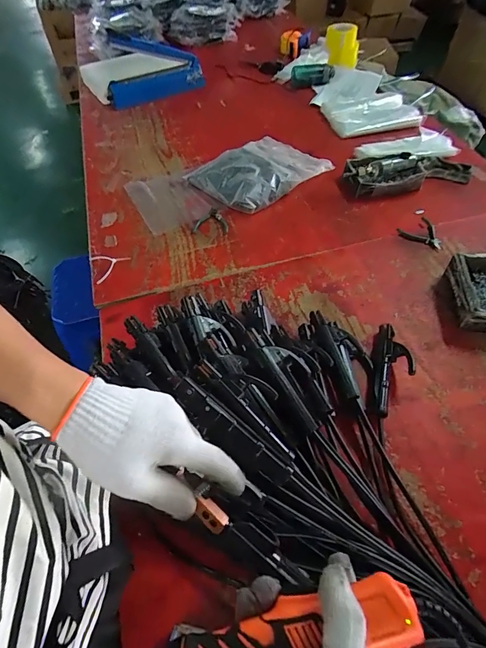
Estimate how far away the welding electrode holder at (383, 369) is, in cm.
69.2
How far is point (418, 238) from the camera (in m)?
0.93
